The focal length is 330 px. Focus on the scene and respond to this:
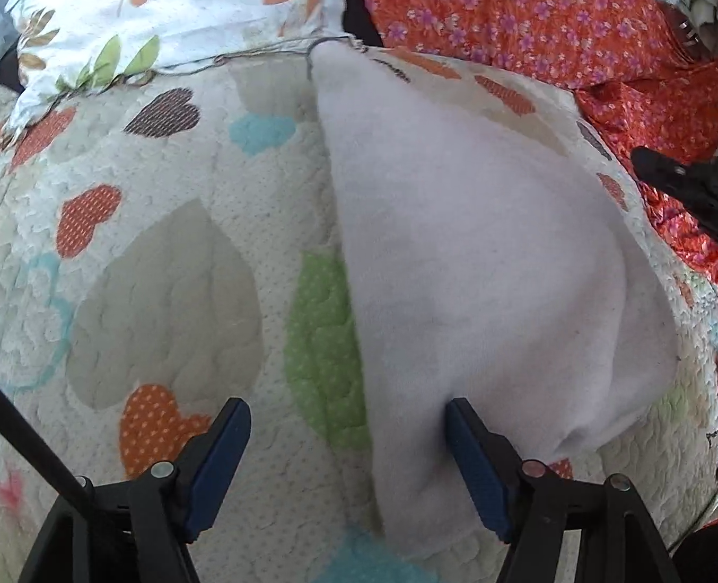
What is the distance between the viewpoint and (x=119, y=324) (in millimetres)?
133

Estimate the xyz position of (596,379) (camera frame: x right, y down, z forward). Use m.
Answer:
(0.119, 0.041, 0.127)

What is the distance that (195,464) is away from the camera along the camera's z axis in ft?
0.227

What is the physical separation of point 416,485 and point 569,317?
10.8cm

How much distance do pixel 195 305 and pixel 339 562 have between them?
0.443 ft

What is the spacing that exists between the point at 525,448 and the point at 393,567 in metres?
0.076

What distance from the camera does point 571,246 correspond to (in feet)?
0.510

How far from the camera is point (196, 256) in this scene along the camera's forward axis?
15.9 centimetres

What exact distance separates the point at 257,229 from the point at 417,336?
105mm

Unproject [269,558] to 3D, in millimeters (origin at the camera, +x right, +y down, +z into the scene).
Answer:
(-35, 106, 95)

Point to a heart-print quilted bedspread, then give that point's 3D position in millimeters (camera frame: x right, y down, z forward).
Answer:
(149, 288), at (-109, -3, 145)

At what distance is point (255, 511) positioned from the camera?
105 millimetres

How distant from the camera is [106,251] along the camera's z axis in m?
0.152

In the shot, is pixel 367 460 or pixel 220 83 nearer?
pixel 367 460

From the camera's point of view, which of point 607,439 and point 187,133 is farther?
point 187,133

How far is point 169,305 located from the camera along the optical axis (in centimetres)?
14.3

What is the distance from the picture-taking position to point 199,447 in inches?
3.02

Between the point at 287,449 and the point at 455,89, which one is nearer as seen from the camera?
the point at 287,449
